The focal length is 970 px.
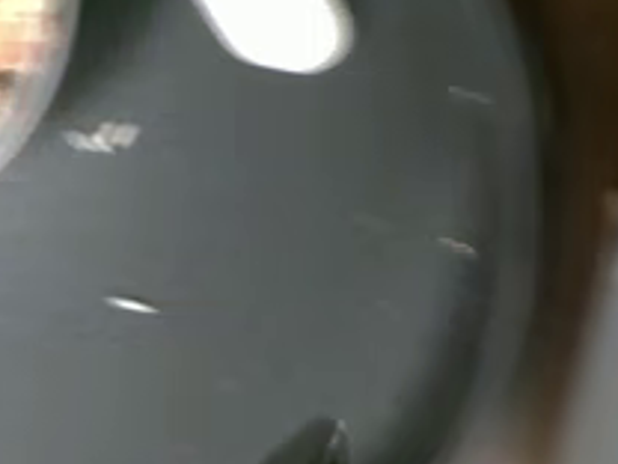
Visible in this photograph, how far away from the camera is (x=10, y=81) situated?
22.9 centimetres

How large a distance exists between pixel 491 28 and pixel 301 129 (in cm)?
5.2

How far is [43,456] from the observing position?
320 millimetres

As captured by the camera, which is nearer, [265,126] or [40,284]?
[265,126]

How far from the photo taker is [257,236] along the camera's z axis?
0.25m

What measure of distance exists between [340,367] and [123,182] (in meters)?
0.07

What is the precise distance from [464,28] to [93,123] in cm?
9.3

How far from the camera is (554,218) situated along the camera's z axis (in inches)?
9.08

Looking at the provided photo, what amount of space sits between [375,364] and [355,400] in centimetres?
1.5

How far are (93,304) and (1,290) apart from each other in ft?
0.08

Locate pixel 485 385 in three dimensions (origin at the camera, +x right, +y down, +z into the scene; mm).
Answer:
(46, 40, 254)

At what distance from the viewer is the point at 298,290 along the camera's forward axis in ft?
0.85

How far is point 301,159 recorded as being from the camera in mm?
235

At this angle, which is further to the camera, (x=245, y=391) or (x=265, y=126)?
(x=245, y=391)

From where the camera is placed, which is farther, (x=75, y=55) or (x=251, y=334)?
(x=251, y=334)

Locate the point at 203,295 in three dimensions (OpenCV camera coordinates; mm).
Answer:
(-26, 16, 267)

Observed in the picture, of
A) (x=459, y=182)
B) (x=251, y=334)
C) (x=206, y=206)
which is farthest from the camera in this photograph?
(x=251, y=334)

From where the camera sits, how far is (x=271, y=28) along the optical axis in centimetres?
21.0

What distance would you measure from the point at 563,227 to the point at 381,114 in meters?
0.05

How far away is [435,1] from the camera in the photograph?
205 millimetres

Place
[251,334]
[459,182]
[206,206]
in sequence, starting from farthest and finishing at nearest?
[251,334] > [206,206] > [459,182]

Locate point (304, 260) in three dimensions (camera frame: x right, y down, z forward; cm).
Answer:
(0.0, 0.7, 25.2)

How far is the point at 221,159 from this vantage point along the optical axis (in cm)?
24.1
